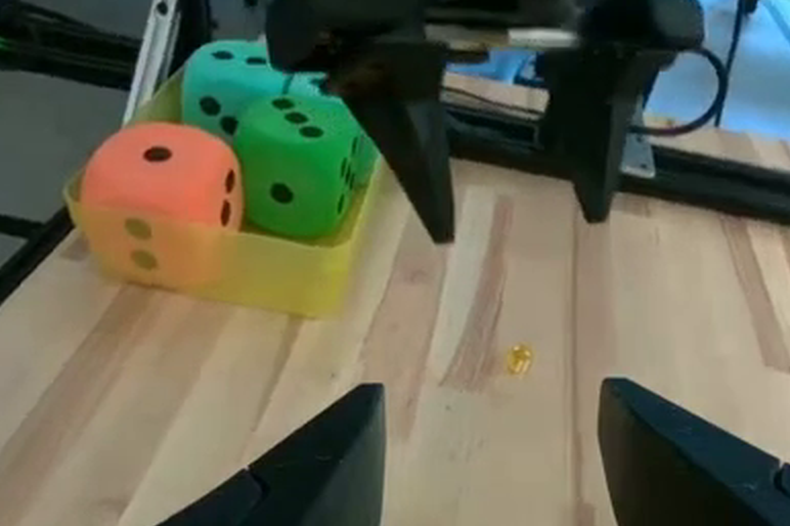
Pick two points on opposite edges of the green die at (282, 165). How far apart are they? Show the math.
True size ≈ 7.9 cm
Opposite edges: (242, 160), (355, 174)
Size in the image = sqrt((355 - 242)^2 + (174 - 160)^2) = 114 px
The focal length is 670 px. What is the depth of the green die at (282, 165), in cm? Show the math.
Depth = focal length * true size / size in the image = 670 * 7.9 / 114 = 46.4 cm
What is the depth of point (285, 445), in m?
0.081
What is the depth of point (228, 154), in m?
0.440
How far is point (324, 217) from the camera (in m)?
0.488
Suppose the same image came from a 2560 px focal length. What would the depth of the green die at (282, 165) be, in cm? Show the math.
Depth = focal length * true size / size in the image = 2560 * 7.9 / 114 = 177.4 cm
